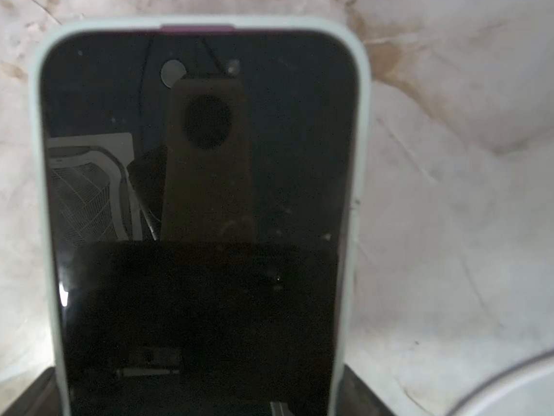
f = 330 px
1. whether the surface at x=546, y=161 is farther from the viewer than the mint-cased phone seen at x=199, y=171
Yes
